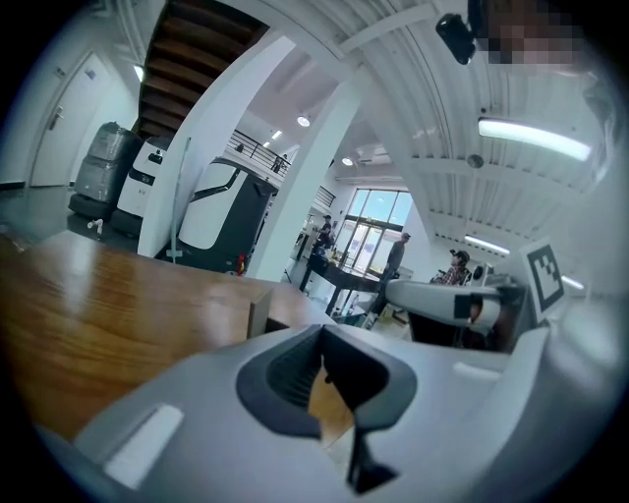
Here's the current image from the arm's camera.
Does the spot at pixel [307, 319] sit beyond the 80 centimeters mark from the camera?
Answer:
Nope.
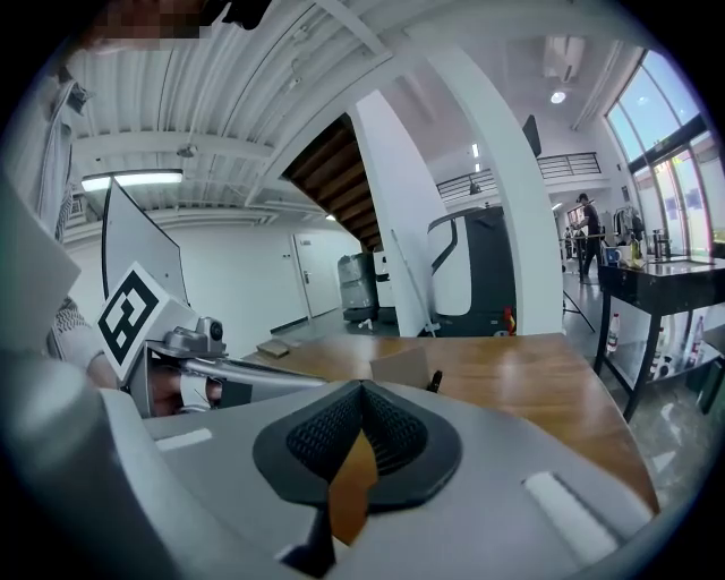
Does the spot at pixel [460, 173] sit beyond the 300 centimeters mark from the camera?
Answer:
Yep.
